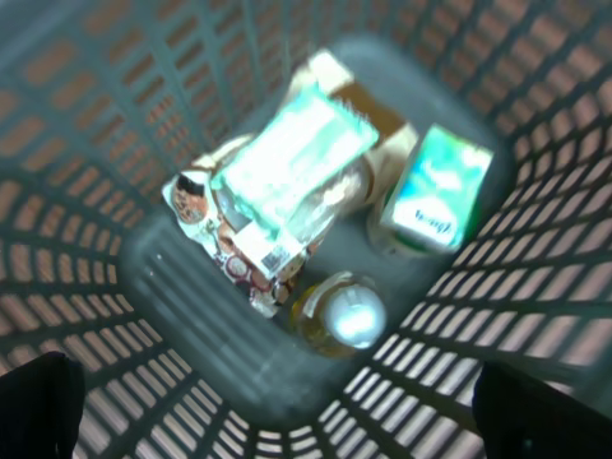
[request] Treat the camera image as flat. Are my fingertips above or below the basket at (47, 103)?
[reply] below
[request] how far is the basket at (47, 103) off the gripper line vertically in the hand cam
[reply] 3.8 cm up
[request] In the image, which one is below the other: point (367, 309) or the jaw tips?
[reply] the jaw tips
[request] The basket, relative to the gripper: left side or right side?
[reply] left
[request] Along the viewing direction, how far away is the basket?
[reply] ~20.9 cm
